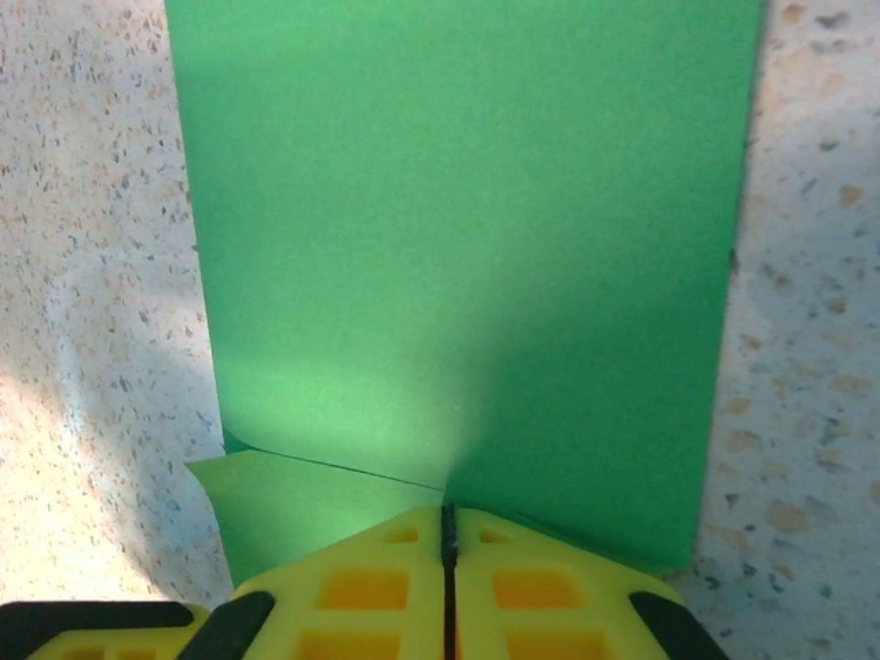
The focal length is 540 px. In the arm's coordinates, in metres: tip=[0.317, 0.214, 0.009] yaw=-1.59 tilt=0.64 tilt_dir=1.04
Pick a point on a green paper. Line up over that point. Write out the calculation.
Green paper: pixel (465, 205)
Spot straight below the gripper: (454, 531)
Offset right in the picture ≈ 0.004 m
Offset up in the picture ≈ 0.055 m
Picture right, in the arm's axes = (cos(yaw), sin(yaw)) = (cos(-1.59), sin(-1.59)) = (-0.019, -1.000)
Picture up, in the arm's axes = (-sin(yaw), cos(yaw)) = (1.000, -0.019)
Move = offset right × picture right + offset up × picture up = 0.004 × (-0.019, -1.000) + 0.055 × (1.000, -0.019) = (0.055, -0.005) m
Target = tip + move = (0.317, 0.214) + (0.055, -0.005) = (0.372, 0.209) m
Distance to move = √(0.055² + (-0.005)²) = 0.055 m
Lined up to begin with (within 0.02 m)? 0.055 ≥ 0.02, so no
